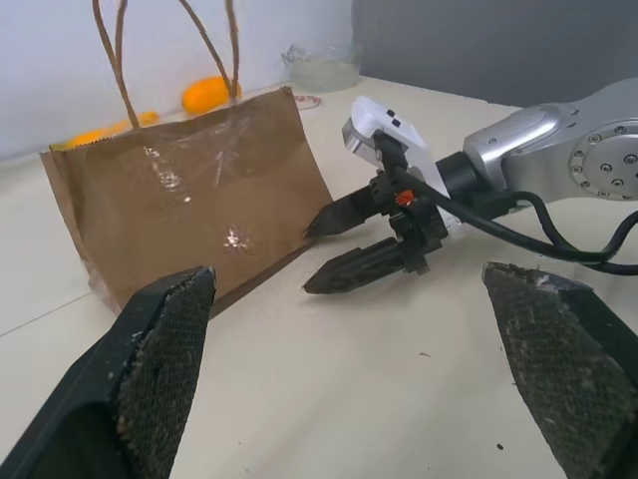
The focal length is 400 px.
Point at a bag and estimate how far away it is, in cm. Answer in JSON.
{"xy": [190, 190], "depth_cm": 27.8}
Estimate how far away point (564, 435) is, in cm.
7.0
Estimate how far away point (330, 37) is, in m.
0.846
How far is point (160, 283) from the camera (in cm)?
8.2
